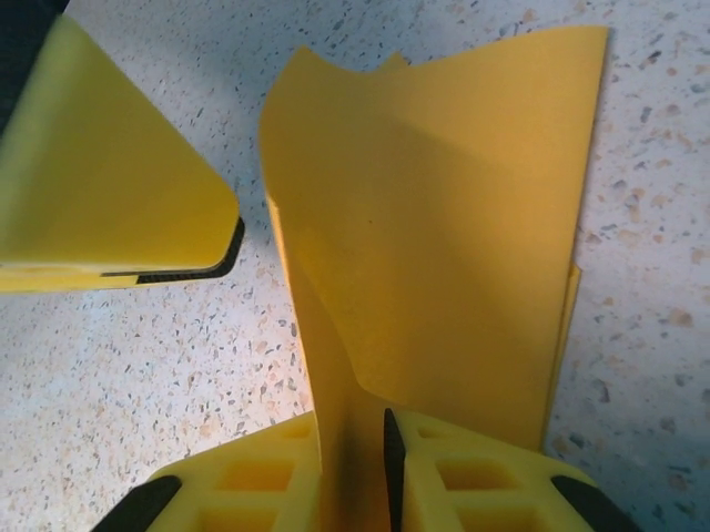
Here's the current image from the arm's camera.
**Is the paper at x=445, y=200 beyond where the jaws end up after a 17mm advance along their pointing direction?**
yep

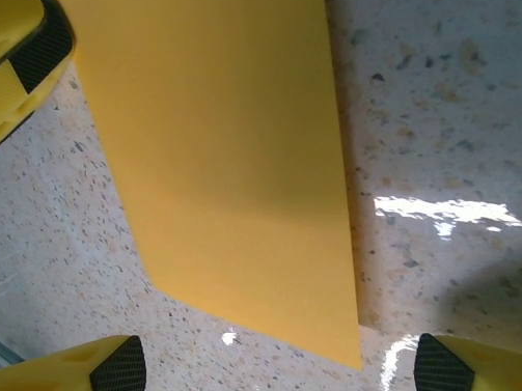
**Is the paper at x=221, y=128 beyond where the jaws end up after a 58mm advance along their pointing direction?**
nope

